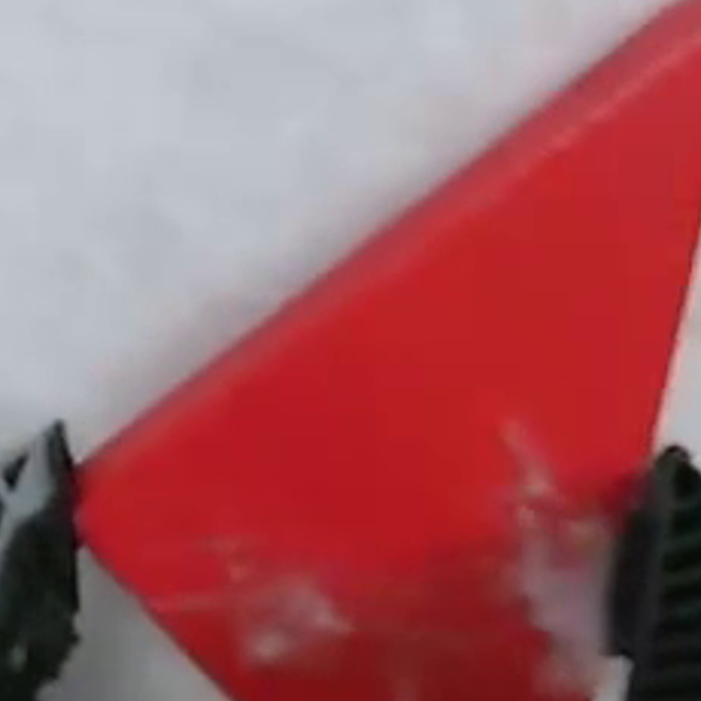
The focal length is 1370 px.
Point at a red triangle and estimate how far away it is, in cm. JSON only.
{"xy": [341, 514], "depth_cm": 11.7}
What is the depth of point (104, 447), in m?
0.125
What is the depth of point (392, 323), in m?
0.113
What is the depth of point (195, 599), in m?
0.119
